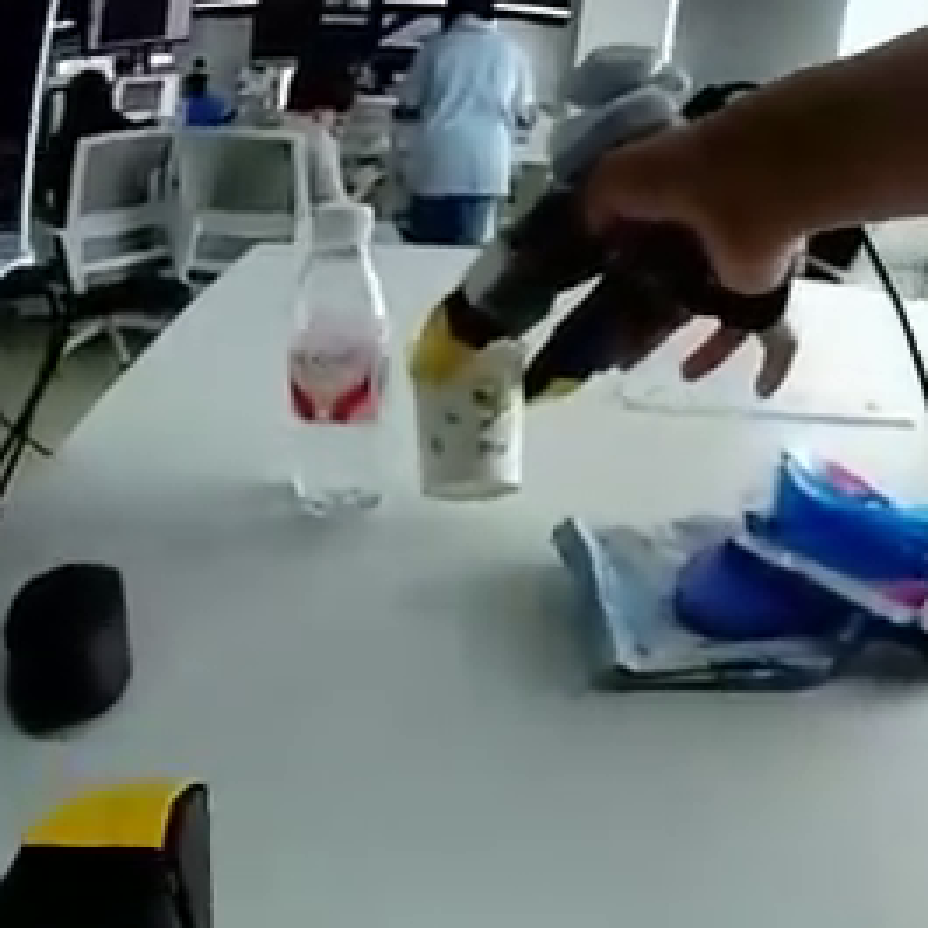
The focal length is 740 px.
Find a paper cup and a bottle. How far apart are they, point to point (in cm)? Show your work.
Paper cup: at (471, 418), depth ≈ 38.5 cm
Bottle: at (337, 351), depth ≈ 36.4 cm
Offset across the image ≈ 7.5 cm
Depth offset = 38.5 − 36.4 = 2.1 cm
Straight-line distance = √(offset across the image² + depth offset²) = √(7.5² + 2.1²) = 7.8 cm
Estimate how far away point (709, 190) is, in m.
0.256
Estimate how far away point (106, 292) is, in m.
2.289
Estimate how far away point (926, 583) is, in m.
0.348
